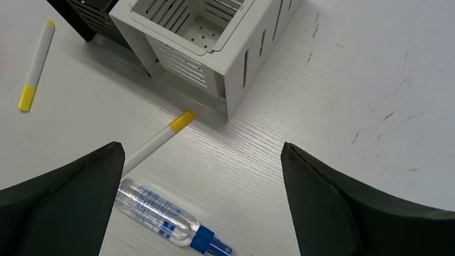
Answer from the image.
Along where the gripper points, the separation between its tips and the bottle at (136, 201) is 4.4 cm.
Measured sideways from the fingers, the position of the bottle is 7.6 cm to the left.
